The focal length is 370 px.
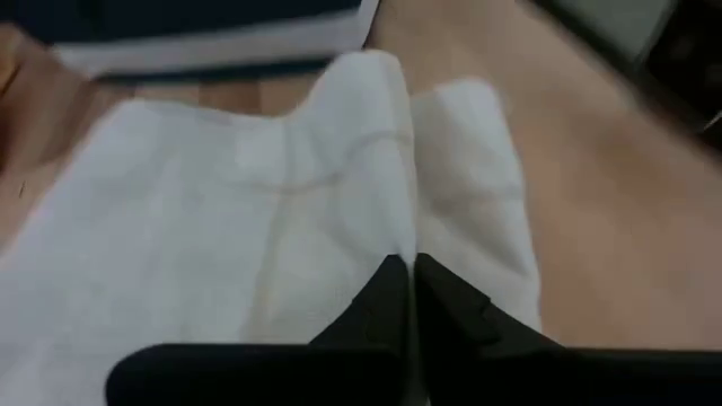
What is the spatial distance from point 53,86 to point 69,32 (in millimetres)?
100

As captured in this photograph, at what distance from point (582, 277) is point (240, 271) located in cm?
13.4

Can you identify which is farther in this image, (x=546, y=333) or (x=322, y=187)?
(x=322, y=187)

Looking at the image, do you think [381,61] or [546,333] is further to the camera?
[381,61]

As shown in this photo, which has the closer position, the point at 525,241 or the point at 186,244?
the point at 525,241

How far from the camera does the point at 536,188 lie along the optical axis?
0.16 m

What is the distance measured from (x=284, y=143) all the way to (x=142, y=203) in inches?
3.14

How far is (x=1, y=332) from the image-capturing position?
16.2 cm

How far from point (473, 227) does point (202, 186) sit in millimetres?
133

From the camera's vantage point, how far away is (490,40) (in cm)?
22.5

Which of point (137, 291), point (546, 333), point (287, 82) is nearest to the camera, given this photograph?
point (546, 333)

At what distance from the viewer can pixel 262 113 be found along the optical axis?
0.23m

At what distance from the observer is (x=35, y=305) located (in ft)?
0.55

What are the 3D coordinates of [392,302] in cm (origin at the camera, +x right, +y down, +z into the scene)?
(0.5, 1.9, 7.1)

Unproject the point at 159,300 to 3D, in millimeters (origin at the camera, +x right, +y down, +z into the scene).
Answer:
(-89, 41, 157)

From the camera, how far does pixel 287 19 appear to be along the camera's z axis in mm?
210

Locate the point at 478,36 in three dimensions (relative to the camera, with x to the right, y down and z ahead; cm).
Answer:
(7.3, -10.7, 22.9)

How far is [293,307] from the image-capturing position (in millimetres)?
141

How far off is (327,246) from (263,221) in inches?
1.41

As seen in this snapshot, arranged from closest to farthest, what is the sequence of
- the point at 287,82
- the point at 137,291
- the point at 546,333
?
the point at 546,333, the point at 137,291, the point at 287,82

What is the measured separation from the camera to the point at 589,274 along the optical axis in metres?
0.13

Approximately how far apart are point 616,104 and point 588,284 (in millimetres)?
101

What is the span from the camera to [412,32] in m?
0.24
